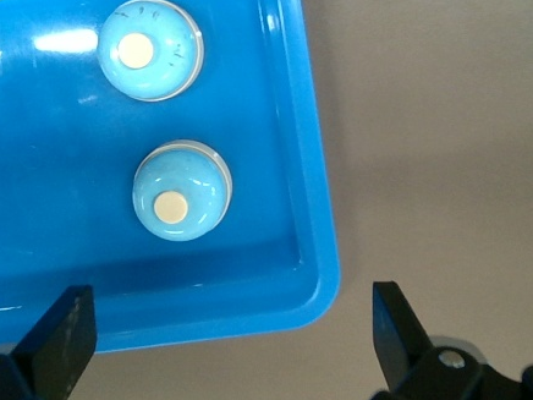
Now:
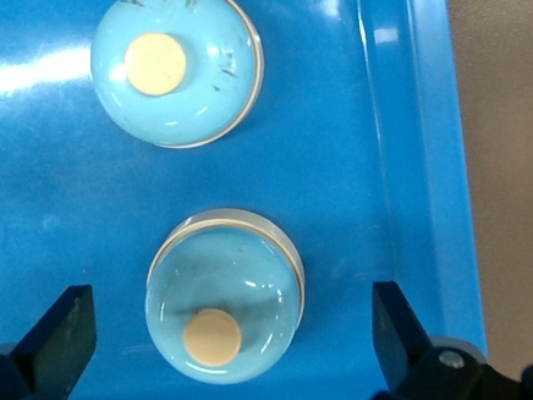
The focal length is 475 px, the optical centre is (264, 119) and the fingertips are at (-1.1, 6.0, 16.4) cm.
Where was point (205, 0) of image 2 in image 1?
[164, 13]
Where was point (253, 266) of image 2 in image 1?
[196, 169]
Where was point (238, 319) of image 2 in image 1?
[186, 197]
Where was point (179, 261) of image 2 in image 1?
[152, 167]
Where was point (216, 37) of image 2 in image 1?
[171, 34]
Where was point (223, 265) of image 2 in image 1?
[177, 168]
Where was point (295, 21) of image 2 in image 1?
[222, 22]
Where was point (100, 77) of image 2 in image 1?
[104, 58]
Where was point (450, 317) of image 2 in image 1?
[314, 222]
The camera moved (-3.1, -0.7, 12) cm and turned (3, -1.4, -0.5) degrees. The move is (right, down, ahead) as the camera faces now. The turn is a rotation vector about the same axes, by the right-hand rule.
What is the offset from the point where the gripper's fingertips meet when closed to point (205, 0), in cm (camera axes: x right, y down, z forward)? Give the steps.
In image 1: (164, 13)
Lens distortion: small
With the camera's turn undone = (164, 13) rotated by (-3, 1.4, 0.5) degrees = (178, 38)
Shift in y = 38 − 0 = 38 px
Pixels from centre = 38 − 119 = -81 px
Depth = (focal length × move down − pixels from centre × move ahead) / shift = (475 × (-0.7) − (-81) × 12) / 38 = (-332.5 − (-972)) / 38 = 639.5 / 38 = 16.8 cm
Right of the camera = (x − centre x) × depth / focal length = (205 − 264) × 16.8 / 475 = -2.1 cm
Down from the camera = (y − centre y) × depth / focal length = (0 − 119) × 16.8 / 475 = -4.2 cm
From the fingertips = (right, down, depth) − fingertips = (-2.1, -4.2, 16.8) − (-1.1, 6.0, 16.4) = (-1.0, -10.2, 0.4) cm
Between the fingers? no
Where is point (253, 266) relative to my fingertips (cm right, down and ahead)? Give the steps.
In image 1: (196, 169)
Lens distortion: small
With the camera's turn undone = (196, 169) rotated by (-3, 1.4, 0.5) degrees = (207, 194)
Shift in y = 194 − 266 = -72 px
Pixels from centre = 194 − 119 = 75 px
Depth = (focal length × move down − pixels from centre × move ahead) / shift = (475 × (-0.7) − 75 × 12) / (-72) = (-332.5 − 900) / (-72) = -1232.5 / (-72) = 17.1 cm
Right of the camera = (x − centre x) × depth / focal length = (253 − 264) × 17.1 / 475 = -0.4 cm
Down from the camera = (y − centre y) × depth / focal length = (266 − 119) × 17.1 / 475 = 5.3 cm
From the fingertips = (right, down, depth) − fingertips = (-0.4, 5.3, 17.1) − (-1.1, 6.0, 16.4) = (0.7, -0.7, 0.7) cm
Between the fingers? maybe
